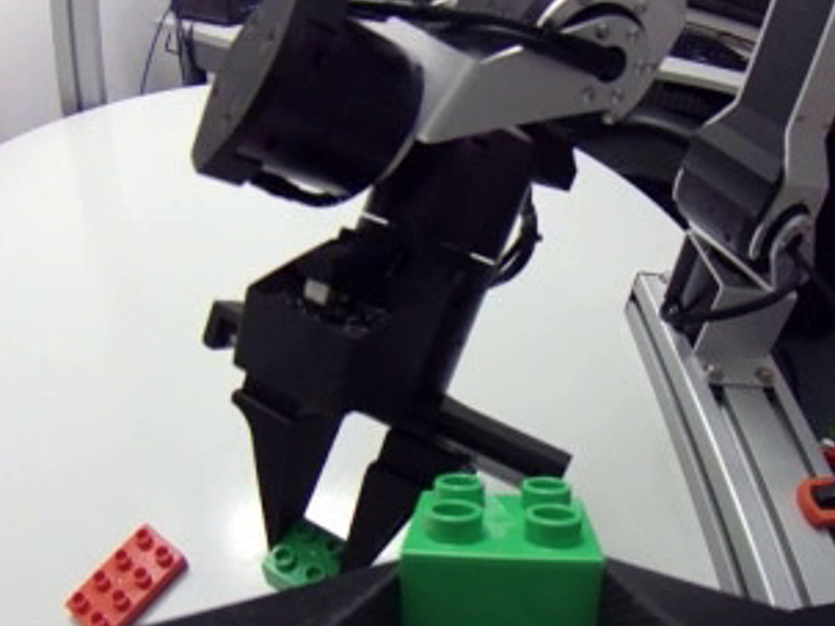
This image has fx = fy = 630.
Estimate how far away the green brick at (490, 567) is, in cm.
9.7
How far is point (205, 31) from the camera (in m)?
1.001
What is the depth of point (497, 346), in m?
0.423
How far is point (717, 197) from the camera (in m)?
0.311
